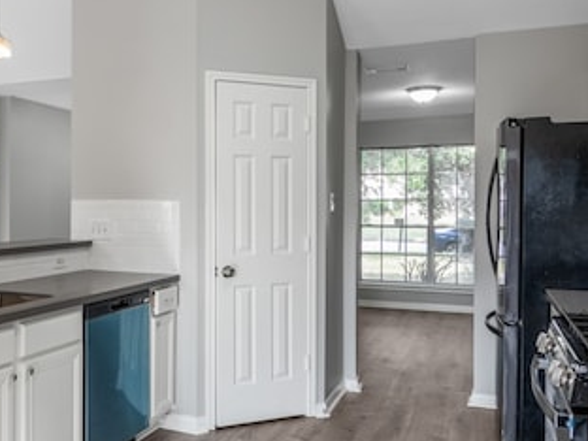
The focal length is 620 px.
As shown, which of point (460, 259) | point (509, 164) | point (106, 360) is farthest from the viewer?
point (460, 259)

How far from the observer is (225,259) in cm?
363

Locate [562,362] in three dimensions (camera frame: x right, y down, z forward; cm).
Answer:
(77, 42, 196)

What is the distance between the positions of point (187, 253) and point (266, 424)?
114cm

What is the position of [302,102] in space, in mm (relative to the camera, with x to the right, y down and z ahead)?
(34, -715, 3856)

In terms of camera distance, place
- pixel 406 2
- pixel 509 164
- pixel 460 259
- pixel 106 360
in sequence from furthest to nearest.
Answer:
1. pixel 460 259
2. pixel 406 2
3. pixel 509 164
4. pixel 106 360

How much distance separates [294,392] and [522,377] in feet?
4.20

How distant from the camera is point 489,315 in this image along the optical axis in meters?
4.10

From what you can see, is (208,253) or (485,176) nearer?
(208,253)

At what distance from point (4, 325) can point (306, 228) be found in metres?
2.09

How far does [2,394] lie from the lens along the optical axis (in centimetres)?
215

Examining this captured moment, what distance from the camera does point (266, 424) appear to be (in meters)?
3.72

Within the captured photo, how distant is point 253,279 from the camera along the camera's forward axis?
3.72 meters

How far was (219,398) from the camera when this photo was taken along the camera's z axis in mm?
3603

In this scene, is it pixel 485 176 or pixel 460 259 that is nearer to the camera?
pixel 485 176

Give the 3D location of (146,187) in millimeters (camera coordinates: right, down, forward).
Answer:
(-886, -195, 3616)

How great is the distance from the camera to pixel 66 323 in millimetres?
2534

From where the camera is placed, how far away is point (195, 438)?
3443 millimetres

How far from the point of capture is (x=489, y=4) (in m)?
4.12

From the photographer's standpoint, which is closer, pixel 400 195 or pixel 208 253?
pixel 208 253

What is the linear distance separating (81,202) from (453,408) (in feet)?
9.01

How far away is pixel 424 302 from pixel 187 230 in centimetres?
545

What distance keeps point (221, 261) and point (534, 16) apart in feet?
8.12
